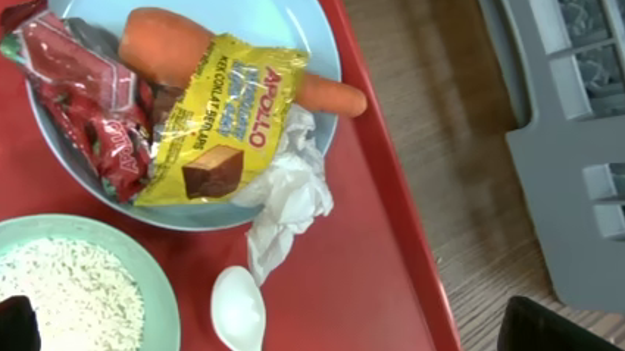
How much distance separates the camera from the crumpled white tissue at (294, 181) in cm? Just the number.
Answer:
25.2
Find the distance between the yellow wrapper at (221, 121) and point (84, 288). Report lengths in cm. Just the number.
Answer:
12.0
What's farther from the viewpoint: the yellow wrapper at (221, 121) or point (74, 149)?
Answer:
point (74, 149)
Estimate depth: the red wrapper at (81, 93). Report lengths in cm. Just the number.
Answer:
22.3
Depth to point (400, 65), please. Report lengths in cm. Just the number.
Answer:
36.8
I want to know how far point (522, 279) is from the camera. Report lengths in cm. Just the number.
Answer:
42.0
